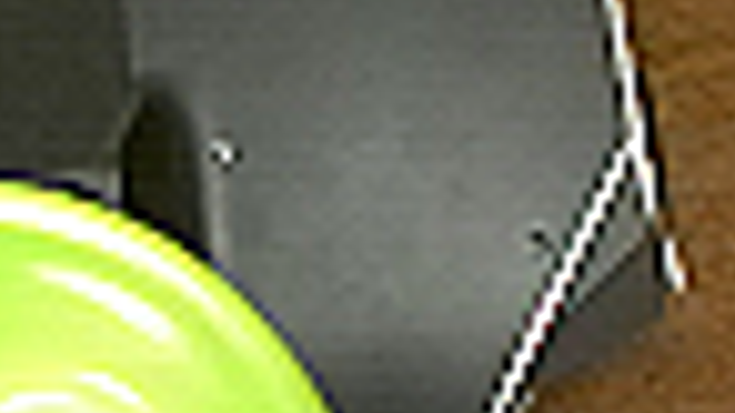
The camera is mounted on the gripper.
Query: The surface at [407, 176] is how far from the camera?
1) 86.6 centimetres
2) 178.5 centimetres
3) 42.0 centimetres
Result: 3
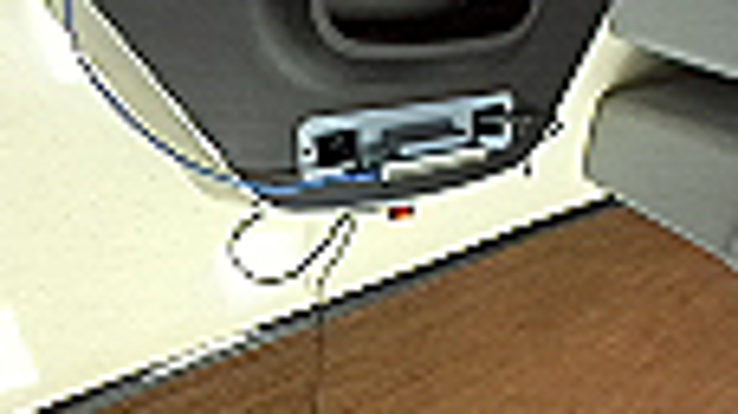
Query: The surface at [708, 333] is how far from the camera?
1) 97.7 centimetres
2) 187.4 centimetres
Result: 2
